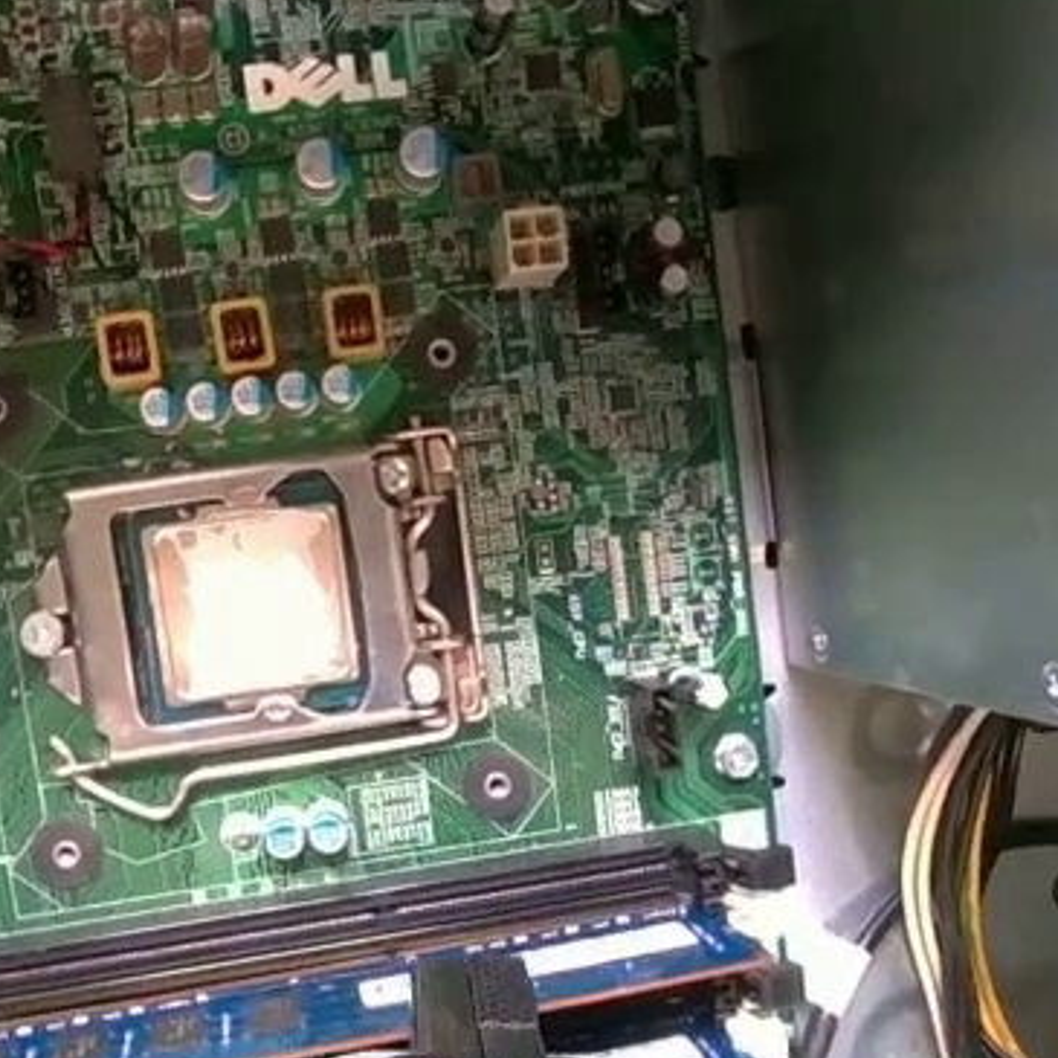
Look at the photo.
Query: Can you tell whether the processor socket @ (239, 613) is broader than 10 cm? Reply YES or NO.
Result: NO
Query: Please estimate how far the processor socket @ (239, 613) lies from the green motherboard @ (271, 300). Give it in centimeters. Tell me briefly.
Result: I'd say 5.2 cm.
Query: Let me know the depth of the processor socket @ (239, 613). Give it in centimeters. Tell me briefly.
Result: Somewhere near 18.9 cm.
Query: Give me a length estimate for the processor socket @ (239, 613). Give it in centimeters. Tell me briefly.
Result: Somewhere around 7.2 cm.
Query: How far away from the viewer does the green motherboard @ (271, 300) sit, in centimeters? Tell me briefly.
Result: I'd estimate 18.9 cm.
